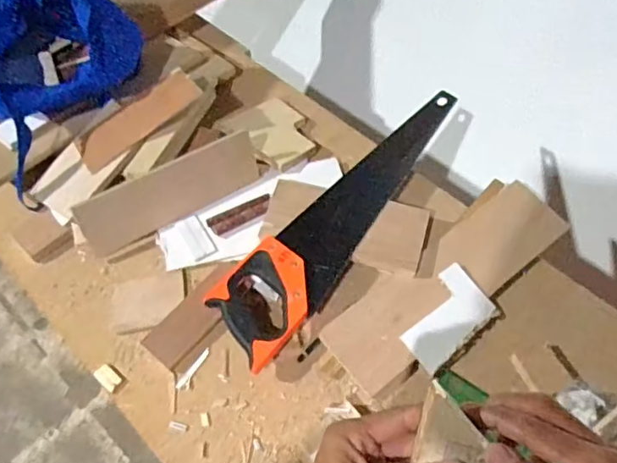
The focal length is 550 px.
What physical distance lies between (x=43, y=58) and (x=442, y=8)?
75.8 cm

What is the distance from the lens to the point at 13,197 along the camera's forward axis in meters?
0.803

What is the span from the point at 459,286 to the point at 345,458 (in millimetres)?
416

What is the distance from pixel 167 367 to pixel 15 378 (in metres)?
1.095

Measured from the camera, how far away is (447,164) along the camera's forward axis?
121.7 cm

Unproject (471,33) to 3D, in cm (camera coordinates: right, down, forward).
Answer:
(32.9, -40.1, 111.1)

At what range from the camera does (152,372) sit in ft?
2.250

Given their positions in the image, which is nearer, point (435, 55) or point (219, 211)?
point (219, 211)

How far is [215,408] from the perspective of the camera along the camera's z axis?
666mm

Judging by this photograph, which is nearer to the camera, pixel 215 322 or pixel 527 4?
pixel 215 322

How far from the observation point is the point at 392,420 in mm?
371

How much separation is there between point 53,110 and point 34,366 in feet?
3.273

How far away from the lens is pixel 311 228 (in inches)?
29.73

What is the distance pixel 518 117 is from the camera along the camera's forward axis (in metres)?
1.103

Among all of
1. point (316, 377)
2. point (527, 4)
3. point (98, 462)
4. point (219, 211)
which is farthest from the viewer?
point (98, 462)

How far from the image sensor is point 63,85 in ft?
2.665

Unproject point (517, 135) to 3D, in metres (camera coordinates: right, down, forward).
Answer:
(0.426, -0.195, 1.115)

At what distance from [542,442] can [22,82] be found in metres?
0.804

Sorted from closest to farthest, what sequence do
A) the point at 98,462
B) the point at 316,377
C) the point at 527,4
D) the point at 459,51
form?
the point at 316,377
the point at 527,4
the point at 459,51
the point at 98,462

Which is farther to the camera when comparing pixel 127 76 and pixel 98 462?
pixel 98 462

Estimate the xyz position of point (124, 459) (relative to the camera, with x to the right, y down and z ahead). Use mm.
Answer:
(-467, 580, 1434)

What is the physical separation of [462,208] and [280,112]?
32.4cm

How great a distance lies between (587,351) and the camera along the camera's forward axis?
0.695m
